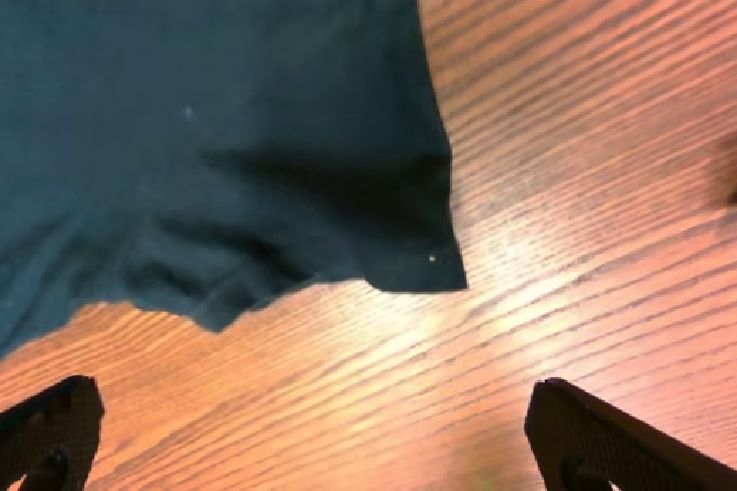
**How far must the end effector move forward until its tips are level with the cloth at 155,142? Give it in m. Return JSON.**
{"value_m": 0.112}

**In which direction and by how much should the end effector translate sideways to align with the cloth at 155,142? Give it in m. Return JSON. Positive means right.**
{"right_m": -0.065}

